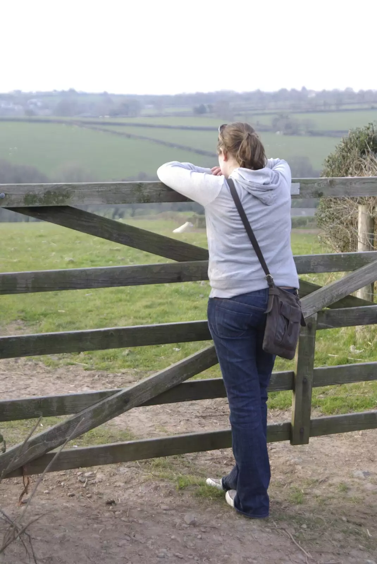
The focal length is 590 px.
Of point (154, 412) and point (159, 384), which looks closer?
point (159, 384)

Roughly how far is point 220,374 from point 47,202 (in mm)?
3699

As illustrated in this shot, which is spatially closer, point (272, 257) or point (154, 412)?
point (272, 257)

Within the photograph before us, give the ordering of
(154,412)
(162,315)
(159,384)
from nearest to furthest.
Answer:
(159,384) < (154,412) < (162,315)

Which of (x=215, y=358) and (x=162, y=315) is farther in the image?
(x=162, y=315)

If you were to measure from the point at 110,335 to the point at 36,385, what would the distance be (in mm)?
2652

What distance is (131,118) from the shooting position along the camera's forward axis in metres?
38.5

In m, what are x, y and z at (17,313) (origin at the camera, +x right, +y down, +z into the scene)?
(-2.40, 0.45, 8.22)

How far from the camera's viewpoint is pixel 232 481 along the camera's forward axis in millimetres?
3455

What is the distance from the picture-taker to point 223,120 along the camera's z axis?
34500 millimetres

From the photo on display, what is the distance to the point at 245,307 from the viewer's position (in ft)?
9.37

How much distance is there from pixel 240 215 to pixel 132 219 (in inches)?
661

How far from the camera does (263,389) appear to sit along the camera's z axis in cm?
322

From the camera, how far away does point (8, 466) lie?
9.51 feet

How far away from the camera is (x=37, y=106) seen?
41406 mm

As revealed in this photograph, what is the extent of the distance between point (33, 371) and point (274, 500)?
329cm

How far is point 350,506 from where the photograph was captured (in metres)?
3.54

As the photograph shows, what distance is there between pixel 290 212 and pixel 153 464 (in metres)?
2.06

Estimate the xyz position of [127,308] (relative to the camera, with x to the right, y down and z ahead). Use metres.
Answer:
(-0.92, 0.40, 8.91)

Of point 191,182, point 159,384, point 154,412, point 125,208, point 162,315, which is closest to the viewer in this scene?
point 191,182

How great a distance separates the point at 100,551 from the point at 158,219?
18911 mm

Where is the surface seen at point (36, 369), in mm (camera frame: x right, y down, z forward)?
(-1582, 913, 6078)

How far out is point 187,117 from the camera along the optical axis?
3644 cm
